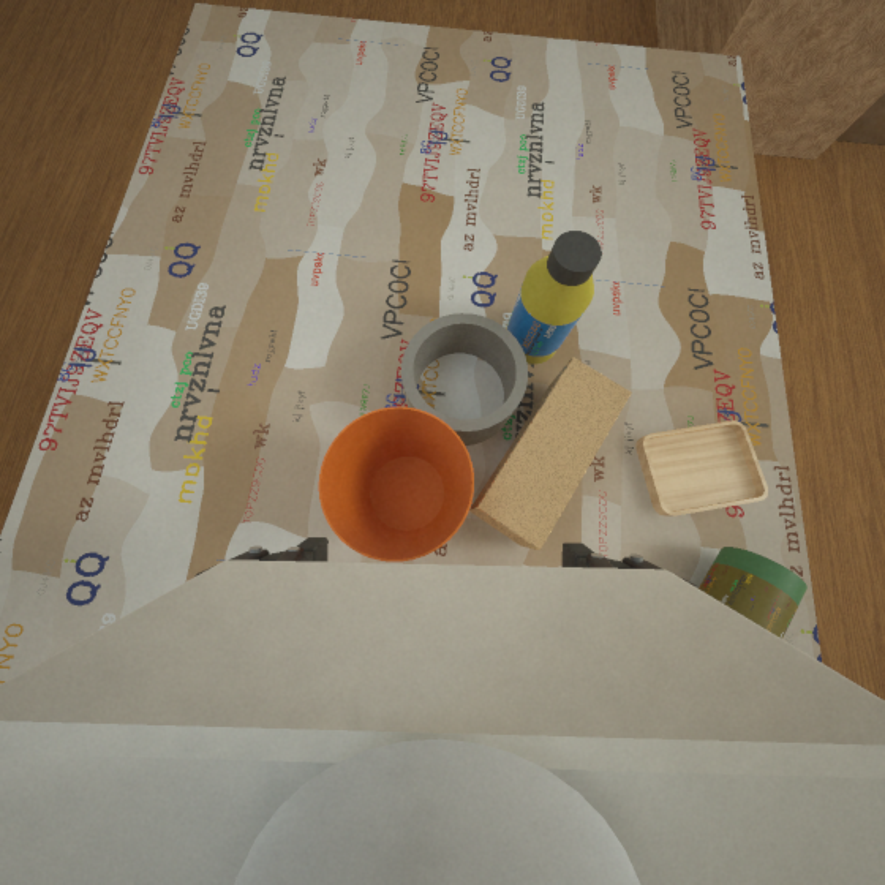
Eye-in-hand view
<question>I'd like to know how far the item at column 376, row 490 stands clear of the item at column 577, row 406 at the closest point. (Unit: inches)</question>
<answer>0.4 inches</answer>
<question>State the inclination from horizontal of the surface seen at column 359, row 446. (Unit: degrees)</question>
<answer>80°</answer>
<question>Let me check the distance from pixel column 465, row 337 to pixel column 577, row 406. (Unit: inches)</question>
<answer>4.1 inches</answer>
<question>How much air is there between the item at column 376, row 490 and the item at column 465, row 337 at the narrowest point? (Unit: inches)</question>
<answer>0.4 inches</answer>
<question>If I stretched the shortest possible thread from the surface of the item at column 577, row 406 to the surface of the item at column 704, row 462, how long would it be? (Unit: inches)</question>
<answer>1.5 inches</answer>
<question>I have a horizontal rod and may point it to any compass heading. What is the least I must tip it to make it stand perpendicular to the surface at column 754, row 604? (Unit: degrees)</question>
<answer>65°</answer>
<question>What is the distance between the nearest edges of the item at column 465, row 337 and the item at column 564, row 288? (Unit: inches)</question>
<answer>0.5 inches</answer>
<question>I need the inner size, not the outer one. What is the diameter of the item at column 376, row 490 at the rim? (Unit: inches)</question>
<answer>3.4 inches</answer>
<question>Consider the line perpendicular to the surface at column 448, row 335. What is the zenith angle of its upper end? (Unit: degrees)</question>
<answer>90°</answer>
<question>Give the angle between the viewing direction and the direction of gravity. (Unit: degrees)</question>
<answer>13°</answer>
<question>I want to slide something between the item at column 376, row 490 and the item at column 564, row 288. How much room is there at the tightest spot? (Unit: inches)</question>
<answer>4.2 inches</answer>
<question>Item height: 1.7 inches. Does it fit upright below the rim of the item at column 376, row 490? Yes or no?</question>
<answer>yes</answer>
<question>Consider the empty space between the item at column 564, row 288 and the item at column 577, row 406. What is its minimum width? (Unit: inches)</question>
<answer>0.8 inches</answer>
